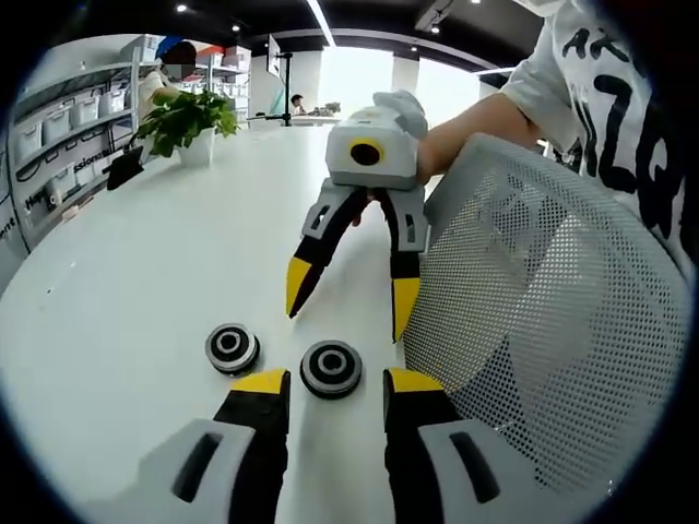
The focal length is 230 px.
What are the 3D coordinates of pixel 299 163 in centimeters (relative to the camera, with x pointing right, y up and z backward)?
(-13.9, 29.8, -61.8)

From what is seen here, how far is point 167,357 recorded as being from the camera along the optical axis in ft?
0.479

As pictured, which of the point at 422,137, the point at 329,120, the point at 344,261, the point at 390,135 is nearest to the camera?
the point at 390,135

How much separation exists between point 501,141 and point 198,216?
1.497 ft

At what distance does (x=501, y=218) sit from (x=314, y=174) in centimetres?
45.9

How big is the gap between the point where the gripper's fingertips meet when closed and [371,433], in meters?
0.059

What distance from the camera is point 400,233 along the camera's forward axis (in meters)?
0.186

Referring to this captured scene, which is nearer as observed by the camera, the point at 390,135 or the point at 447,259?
the point at 390,135

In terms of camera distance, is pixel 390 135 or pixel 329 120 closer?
pixel 390 135

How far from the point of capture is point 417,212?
19.0cm

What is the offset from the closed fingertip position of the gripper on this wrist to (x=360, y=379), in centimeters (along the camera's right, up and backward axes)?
(0.7, -2.8, -4.5)

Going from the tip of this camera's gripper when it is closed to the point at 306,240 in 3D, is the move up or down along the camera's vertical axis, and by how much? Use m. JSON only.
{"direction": "up", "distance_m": 0.080}

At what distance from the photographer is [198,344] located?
164 mm

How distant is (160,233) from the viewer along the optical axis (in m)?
0.294

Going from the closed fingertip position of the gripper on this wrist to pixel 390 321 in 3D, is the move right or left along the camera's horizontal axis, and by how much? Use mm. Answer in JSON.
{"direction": "right", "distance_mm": 36}

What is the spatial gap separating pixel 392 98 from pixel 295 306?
0.197 meters

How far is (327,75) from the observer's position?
3.516 meters

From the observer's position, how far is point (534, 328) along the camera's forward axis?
11.9 centimetres

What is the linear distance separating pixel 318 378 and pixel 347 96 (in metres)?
5.054

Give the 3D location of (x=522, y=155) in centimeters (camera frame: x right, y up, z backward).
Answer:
(16.7, 10.5, -15.5)

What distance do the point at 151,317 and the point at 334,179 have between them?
237 mm

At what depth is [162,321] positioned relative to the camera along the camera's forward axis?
0.173 metres

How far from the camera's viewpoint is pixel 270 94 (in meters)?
3.563

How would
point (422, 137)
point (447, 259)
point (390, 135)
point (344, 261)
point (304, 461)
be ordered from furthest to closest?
point (344, 261) > point (447, 259) > point (422, 137) > point (390, 135) > point (304, 461)

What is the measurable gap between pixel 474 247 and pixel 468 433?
0.174m

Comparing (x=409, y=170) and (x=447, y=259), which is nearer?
(x=409, y=170)

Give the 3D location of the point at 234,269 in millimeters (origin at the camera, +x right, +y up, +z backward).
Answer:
(-131, -4, -245)
